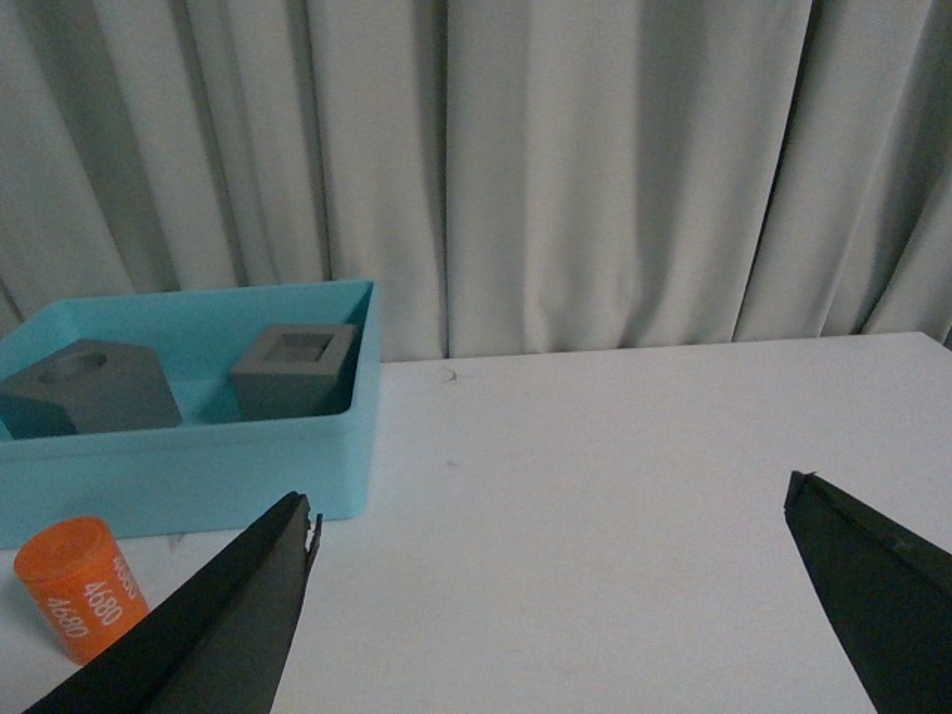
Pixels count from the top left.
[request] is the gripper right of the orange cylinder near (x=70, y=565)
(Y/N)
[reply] Y
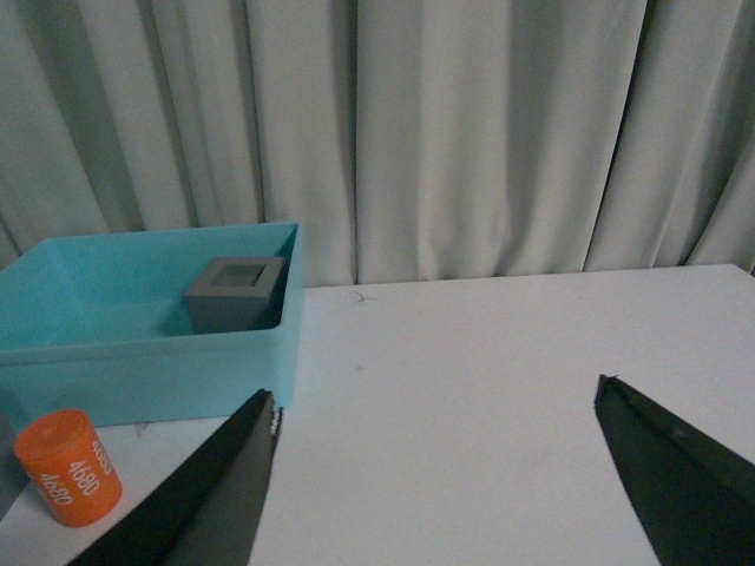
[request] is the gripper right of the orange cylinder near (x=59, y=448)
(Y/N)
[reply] Y
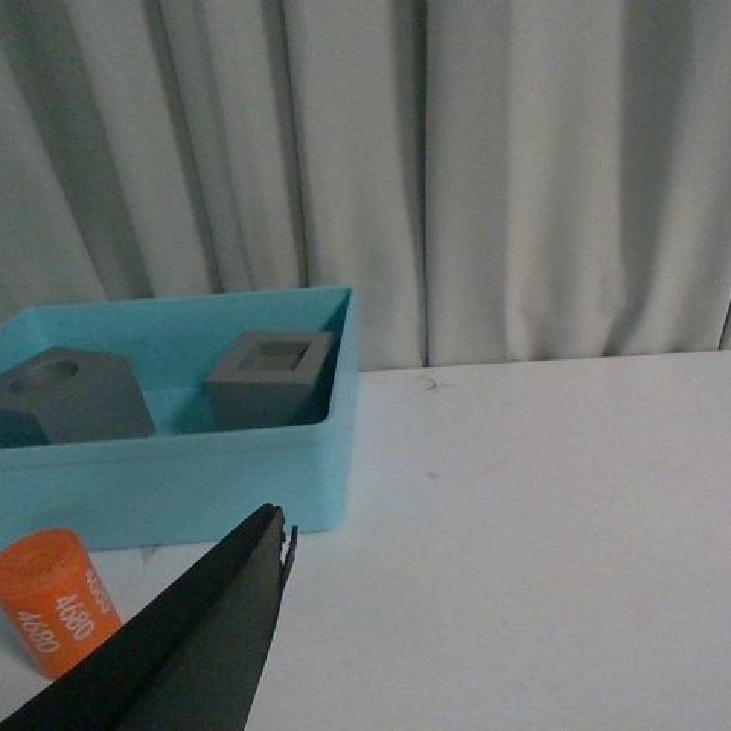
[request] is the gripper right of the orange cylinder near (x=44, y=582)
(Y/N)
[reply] Y
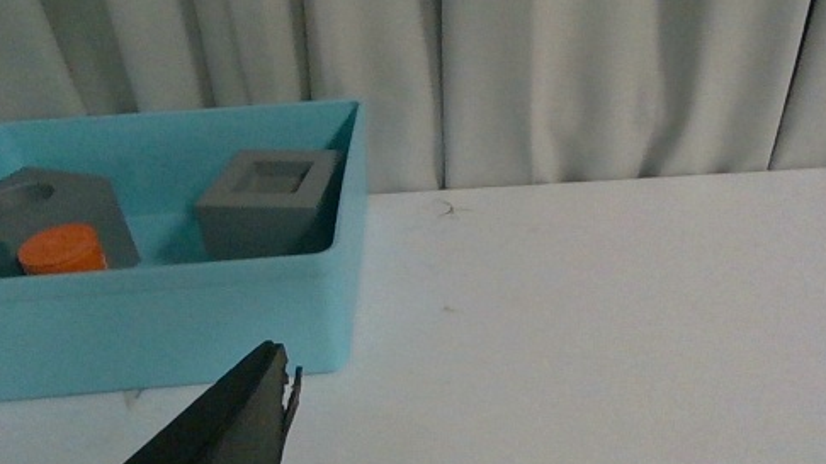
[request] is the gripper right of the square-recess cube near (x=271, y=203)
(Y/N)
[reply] Y
